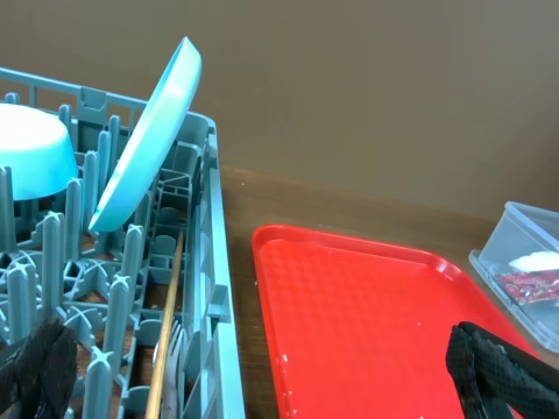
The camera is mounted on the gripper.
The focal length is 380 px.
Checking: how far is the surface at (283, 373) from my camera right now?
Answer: 30.2 centimeters, roughly.
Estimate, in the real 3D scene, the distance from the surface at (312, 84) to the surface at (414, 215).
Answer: It comes to 29.0 centimeters.
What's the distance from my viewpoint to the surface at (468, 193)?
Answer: Estimated at 73.7 centimeters.
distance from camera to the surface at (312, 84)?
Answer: Approximately 58.9 centimeters.
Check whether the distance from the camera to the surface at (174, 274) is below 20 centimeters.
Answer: no
